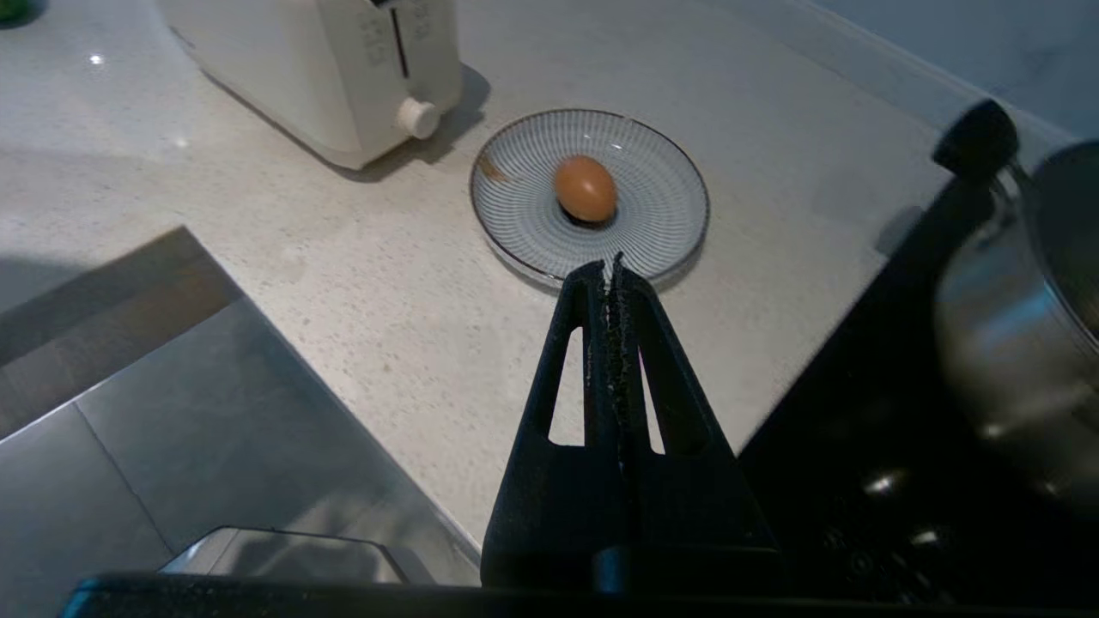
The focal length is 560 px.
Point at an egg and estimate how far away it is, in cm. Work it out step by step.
Location: (585, 191)
Opposite edges: (585, 156), (585, 221)
Size in pixels = 221 - 156 = 65 px
Physical size ≈ 4.7 cm
Depth = focal length × physical size / size in pixels = 560 × 4.7 / 65 = 40.5 cm
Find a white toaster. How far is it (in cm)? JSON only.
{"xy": [341, 65], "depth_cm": 33.8}
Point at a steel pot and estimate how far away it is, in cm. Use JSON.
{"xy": [1017, 299], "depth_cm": 28.2}
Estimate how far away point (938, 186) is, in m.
0.486
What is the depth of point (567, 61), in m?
0.540
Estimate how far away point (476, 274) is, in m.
0.395
